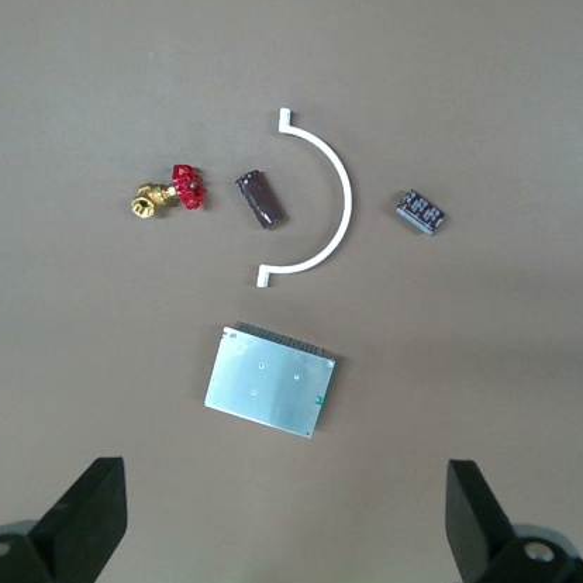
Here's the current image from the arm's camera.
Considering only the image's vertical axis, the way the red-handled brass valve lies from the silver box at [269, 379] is up.
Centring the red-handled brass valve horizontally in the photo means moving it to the right.
